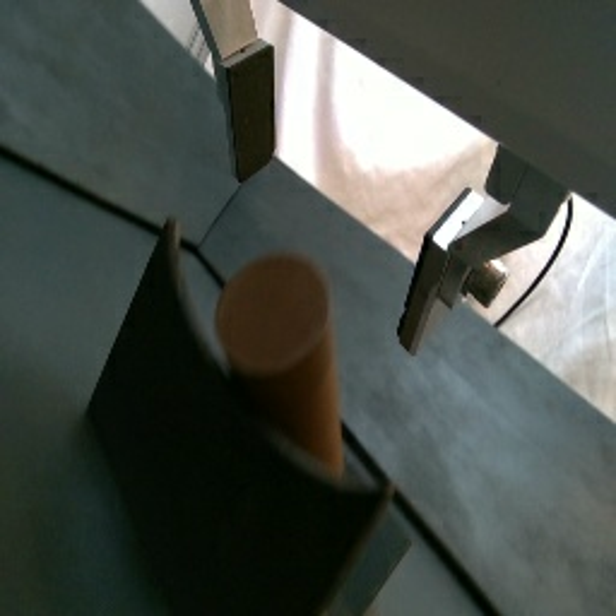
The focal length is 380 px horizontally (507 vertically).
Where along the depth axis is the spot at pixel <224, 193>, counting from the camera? 0.544 m
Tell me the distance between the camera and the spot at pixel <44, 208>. 0.298 m
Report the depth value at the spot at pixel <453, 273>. 0.101 m
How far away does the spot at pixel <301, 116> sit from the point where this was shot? 0.725 m
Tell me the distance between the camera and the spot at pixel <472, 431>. 0.340 m
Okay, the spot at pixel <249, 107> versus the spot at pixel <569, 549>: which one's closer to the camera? the spot at pixel <249, 107>
